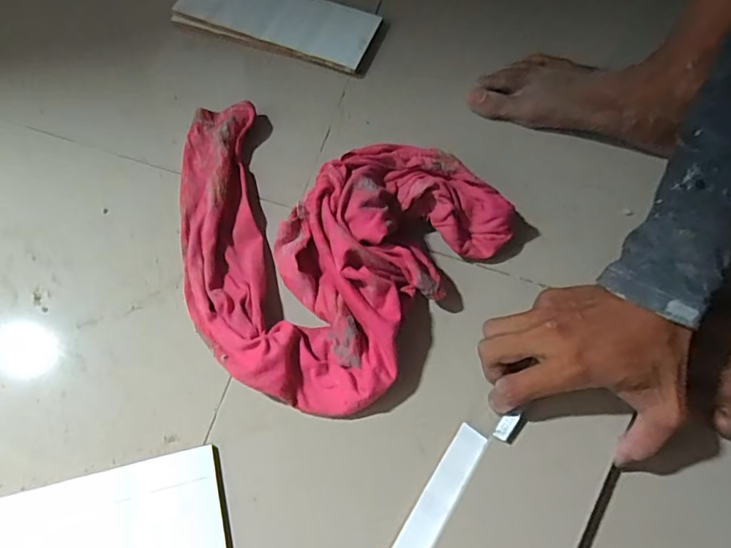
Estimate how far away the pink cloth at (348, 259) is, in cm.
44.4
